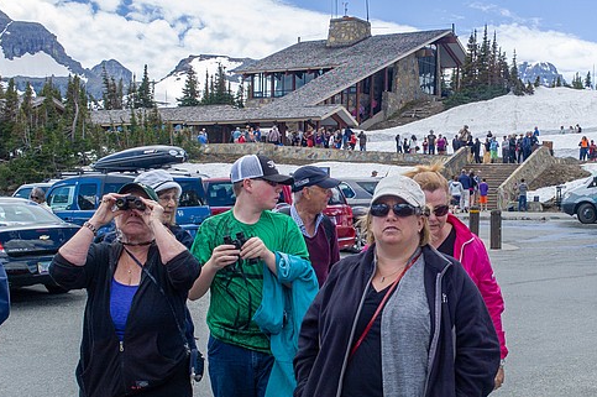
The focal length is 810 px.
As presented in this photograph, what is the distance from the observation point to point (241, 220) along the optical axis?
3.99 metres

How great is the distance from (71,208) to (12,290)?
16.5ft

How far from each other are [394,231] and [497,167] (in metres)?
38.8

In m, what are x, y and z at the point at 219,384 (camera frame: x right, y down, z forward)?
(-0.37, 0.88, 3.88)

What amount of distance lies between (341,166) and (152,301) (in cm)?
3660

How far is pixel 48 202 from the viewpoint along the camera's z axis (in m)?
18.3

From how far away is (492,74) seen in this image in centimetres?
7320

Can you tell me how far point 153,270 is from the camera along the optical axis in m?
3.47

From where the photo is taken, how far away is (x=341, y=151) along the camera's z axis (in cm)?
4375

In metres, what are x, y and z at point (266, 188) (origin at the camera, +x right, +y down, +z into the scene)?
(-0.14, -0.05, 4.00)

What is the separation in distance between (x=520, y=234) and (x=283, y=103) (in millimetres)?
37243

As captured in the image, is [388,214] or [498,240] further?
[498,240]

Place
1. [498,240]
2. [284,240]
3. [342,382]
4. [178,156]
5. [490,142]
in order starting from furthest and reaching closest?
1. [490,142]
2. [178,156]
3. [498,240]
4. [284,240]
5. [342,382]

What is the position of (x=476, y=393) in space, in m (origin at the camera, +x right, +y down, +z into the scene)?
(0.63, 0.69, 2.75)

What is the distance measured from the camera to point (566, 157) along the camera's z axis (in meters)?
42.1

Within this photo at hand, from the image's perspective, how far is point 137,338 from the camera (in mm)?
3338

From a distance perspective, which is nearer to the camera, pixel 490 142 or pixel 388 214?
pixel 388 214

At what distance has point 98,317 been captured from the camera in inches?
135

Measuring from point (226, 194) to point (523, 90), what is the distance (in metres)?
52.5

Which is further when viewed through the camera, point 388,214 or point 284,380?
point 284,380

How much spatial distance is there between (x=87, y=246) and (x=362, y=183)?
70.4 feet

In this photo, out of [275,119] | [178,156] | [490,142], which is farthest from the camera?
[275,119]

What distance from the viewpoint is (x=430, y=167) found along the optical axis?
154 inches
